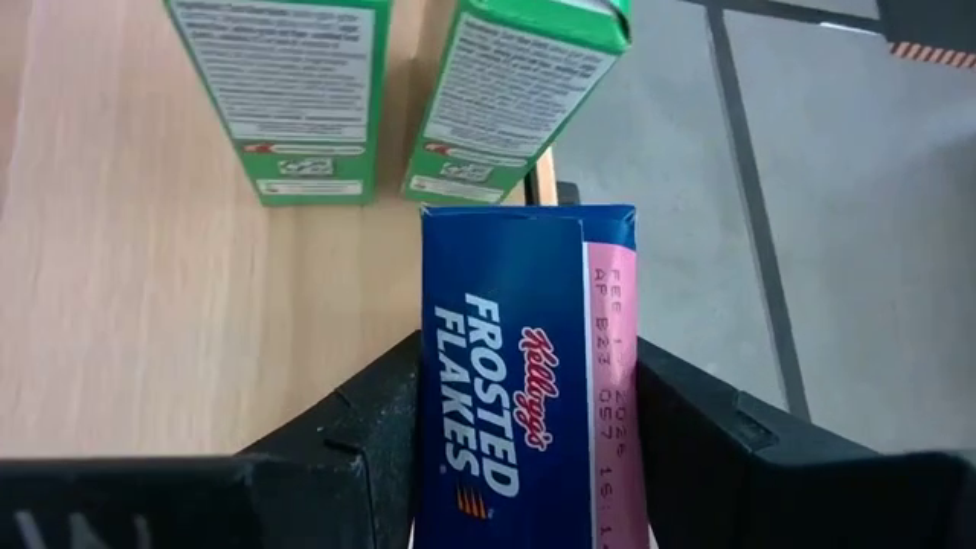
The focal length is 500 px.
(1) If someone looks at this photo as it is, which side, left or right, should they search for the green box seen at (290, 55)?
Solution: left
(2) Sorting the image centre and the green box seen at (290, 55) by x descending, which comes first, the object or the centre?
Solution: the centre
